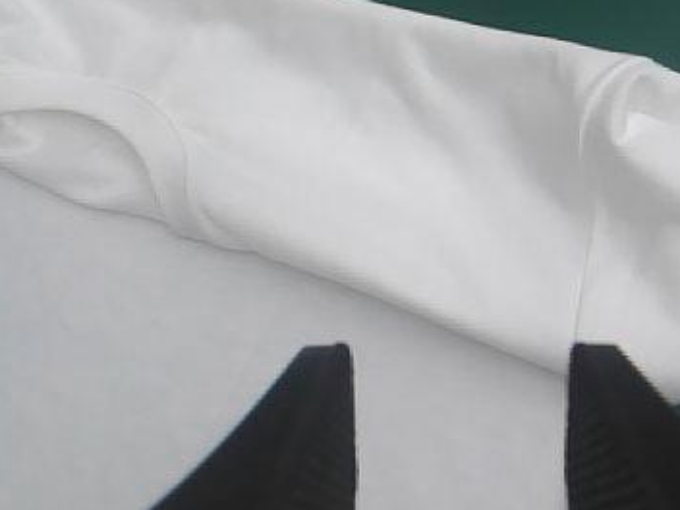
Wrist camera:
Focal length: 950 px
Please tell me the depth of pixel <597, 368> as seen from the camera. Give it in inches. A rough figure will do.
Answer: Roughly 4 inches from the viewpoint.
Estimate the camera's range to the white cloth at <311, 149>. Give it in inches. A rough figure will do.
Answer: Around 17 inches.
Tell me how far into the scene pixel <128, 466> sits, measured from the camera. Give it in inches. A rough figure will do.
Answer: About 16 inches from the camera.
